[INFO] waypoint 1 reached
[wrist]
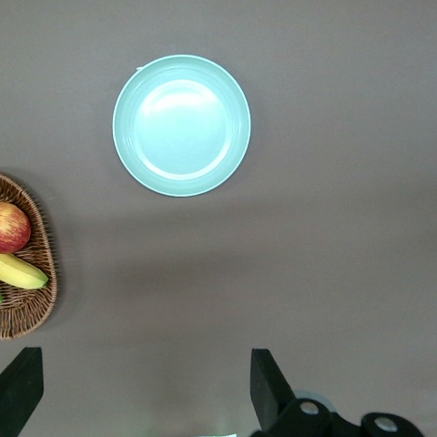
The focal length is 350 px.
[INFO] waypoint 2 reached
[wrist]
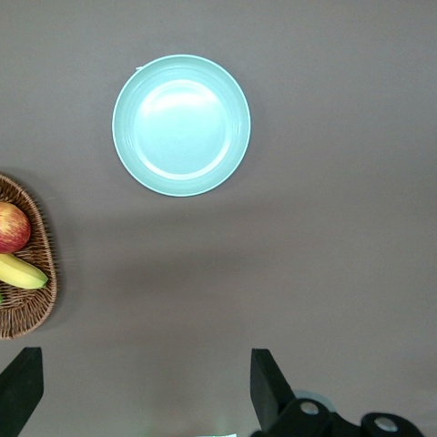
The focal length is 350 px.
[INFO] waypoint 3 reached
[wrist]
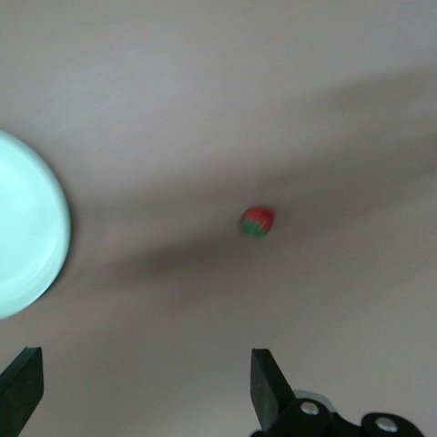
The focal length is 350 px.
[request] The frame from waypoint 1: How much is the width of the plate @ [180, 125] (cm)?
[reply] Width-wise, the plate @ [180, 125] comes in at 19.8 cm.
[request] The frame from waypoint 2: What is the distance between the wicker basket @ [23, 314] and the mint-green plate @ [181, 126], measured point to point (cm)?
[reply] A straight line from the wicker basket @ [23, 314] to the mint-green plate @ [181, 126] would be 39.7 cm long.
